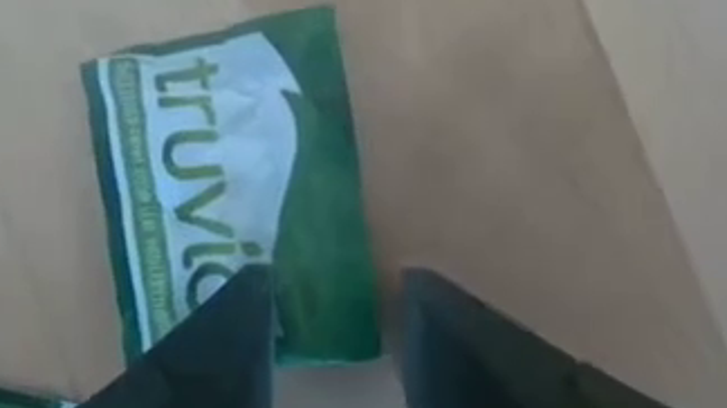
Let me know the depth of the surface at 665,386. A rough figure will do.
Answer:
11 centimeters
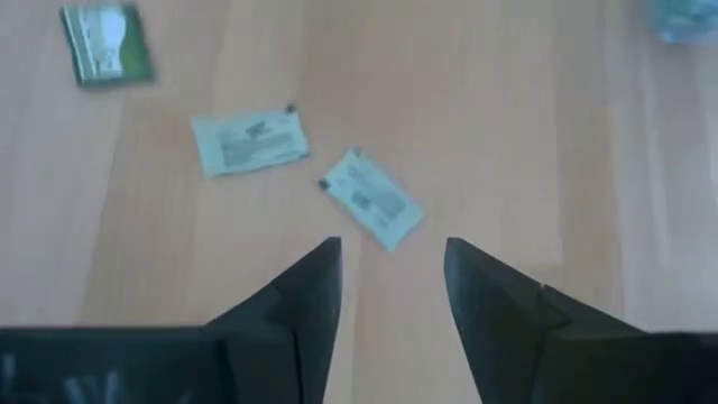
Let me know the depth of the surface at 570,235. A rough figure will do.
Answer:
25 centimeters
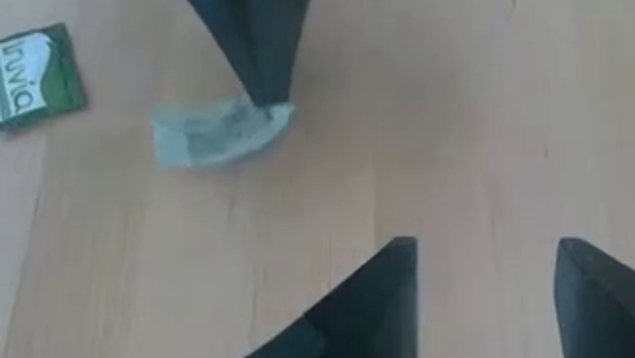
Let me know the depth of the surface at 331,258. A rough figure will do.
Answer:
24 centimeters
